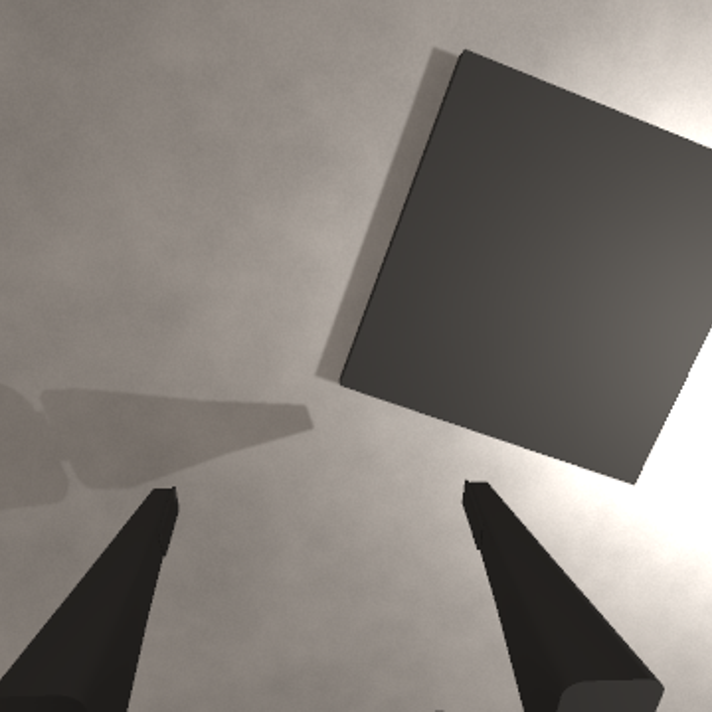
Query: Must the jaws be moved left so they line up with the tile?
1: Yes 2: No
Result: 2
Query: How far left/right must the TCP travel to sit in line with the point at column 88, row 258?
1: right 7.0 centimetres 2: left 7.0 centimetres
Result: 2
Query: Identify whether the end effector should move up or down in the wrist image to point at the tile.
1: down 2: up
Result: 2
